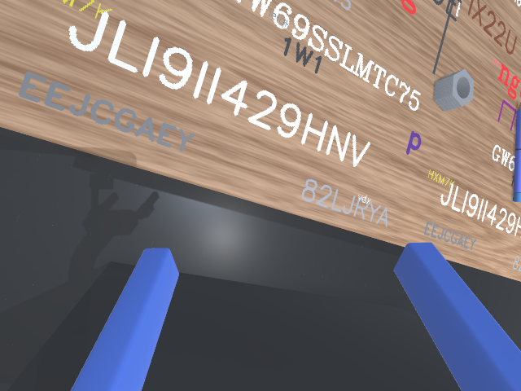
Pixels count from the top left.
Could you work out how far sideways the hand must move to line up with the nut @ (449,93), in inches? right: 6.9 in
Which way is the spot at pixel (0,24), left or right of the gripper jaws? left
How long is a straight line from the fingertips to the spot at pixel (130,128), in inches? ~5.0 in
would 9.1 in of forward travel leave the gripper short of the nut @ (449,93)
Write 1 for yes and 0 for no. 0
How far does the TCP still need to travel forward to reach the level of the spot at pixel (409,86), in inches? ~7.1 in
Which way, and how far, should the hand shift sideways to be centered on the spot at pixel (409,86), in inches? right: 5.4 in
